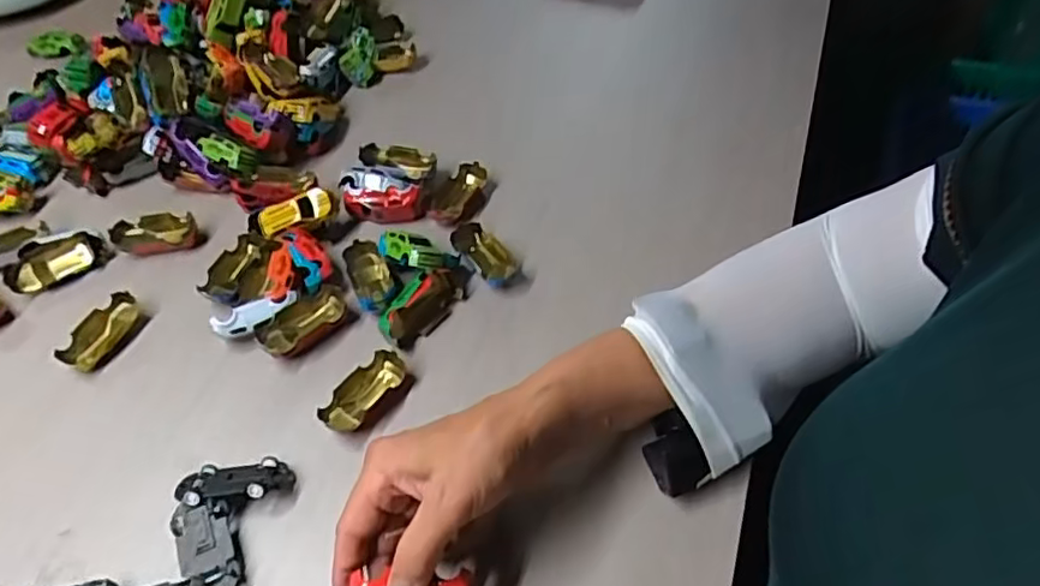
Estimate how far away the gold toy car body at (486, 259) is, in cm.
53.9
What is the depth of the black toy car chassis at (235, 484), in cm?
43.6
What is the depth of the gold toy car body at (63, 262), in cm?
57.3
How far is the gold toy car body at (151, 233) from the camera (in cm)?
58.0
